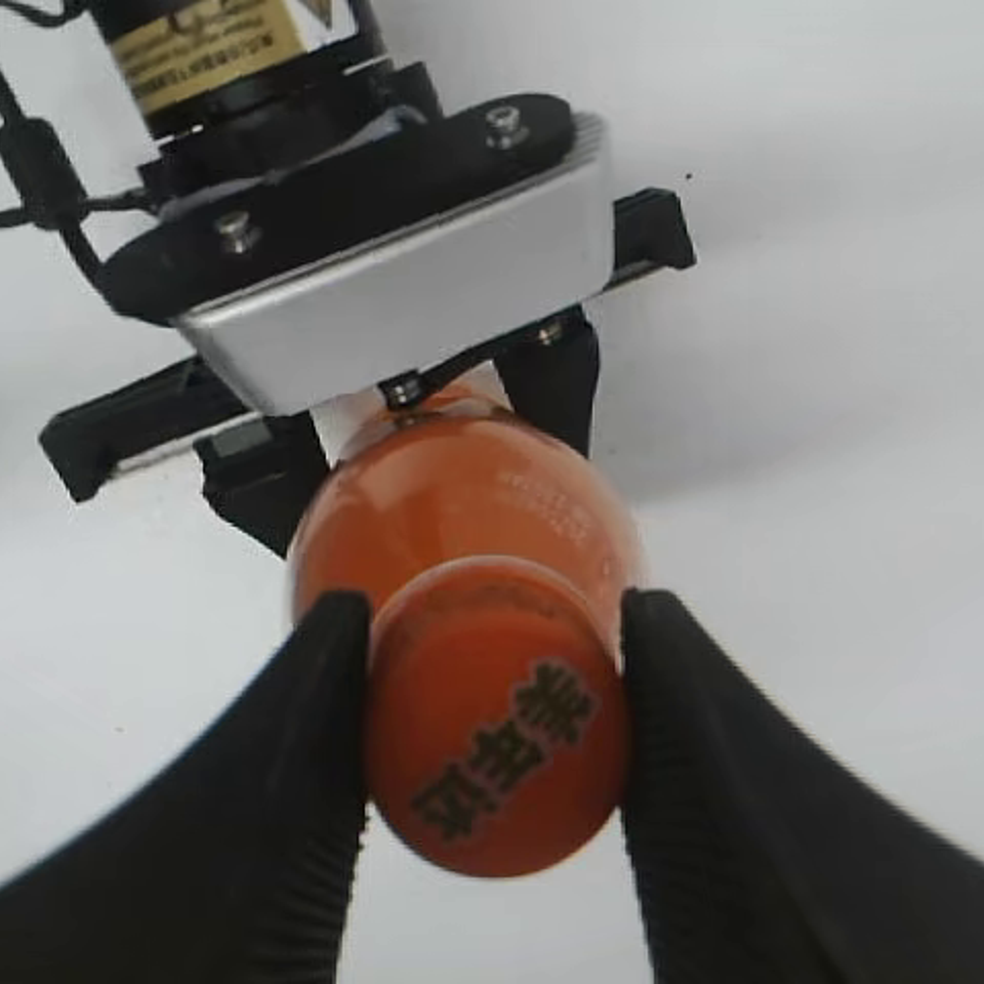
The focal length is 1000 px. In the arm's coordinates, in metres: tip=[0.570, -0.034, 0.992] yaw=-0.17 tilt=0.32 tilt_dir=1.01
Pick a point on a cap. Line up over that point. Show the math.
Cap: pixel (495, 745)
Going straight down, the gripper lands at: (499, 664)
Error right in the image ≈ -0.004 m
Error up in the image ≈ -0.003 m
Image right, in the arm's axes = (cos(yaw), sin(yaw)) = (cos(-0.17), sin(-0.17)) = (0.986, -0.169)
Image up, in the arm's axes = (-sin(yaw), cos(yaw)) = (0.169, 0.986)
Move = error right × image right + error up × image up = -0.004 × (0.986, -0.169) + (-0.003) × (0.169, 0.986) = (-0.004, -0.002) m
Goal = tip + move = (0.570, -0.034) + (-0.004, -0.002) = (0.566, -0.036) m
Length of the move = √((-0.004)² + (-0.002)²) = 0.004 m
Already lined up (within 0.02 m)? 0.004 < 0.02, so yes
